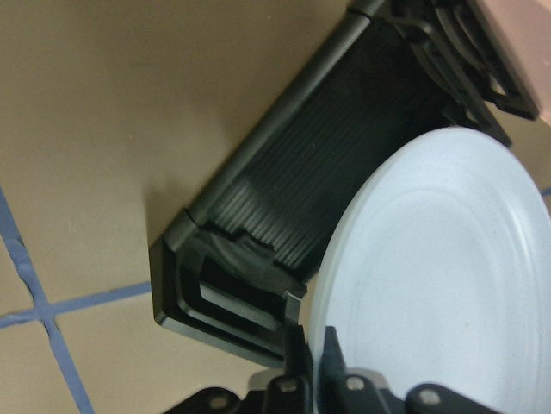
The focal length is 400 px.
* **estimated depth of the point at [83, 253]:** 26.1 cm
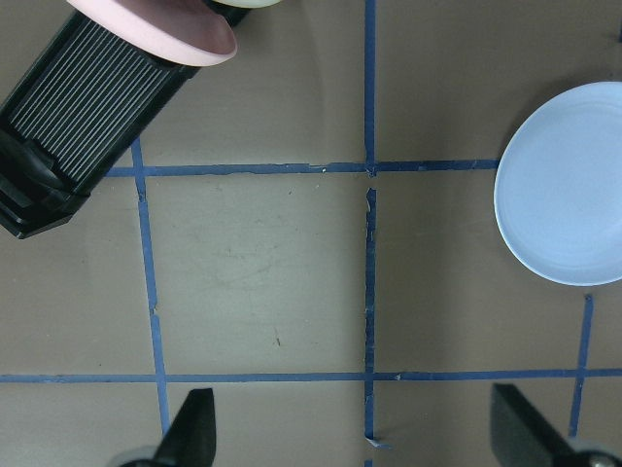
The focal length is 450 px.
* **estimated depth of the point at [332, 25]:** 43.5 cm
